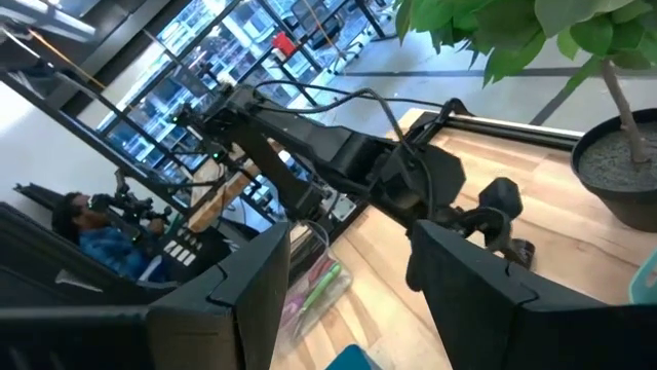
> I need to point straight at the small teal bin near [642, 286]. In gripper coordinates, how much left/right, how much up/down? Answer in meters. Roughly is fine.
Right 0.29 meters / down 0.15 meters
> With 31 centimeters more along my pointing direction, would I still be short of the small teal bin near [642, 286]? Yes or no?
No
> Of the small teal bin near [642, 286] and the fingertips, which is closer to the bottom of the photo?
The small teal bin near [642, 286]
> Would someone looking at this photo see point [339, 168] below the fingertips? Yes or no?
No
